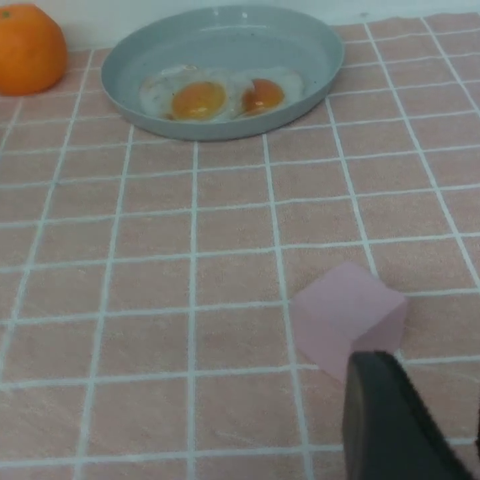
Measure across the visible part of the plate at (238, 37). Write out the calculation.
Physical size ≈ 18.4 cm
Opposite edges: (101, 82), (341, 64)
Apparent size = sqrt((341 - 101)^2 + (82 - 64)^2) = 241 px
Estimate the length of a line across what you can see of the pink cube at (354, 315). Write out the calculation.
Physical size ≈ 5.0 cm
Opposite edges: (304, 352), (391, 289)
Apparent size = sqrt((391 - 304)^2 + (352 - 289)^2) = 107 px
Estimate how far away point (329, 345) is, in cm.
26.0
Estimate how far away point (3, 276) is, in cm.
35.0
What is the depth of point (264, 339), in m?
0.295
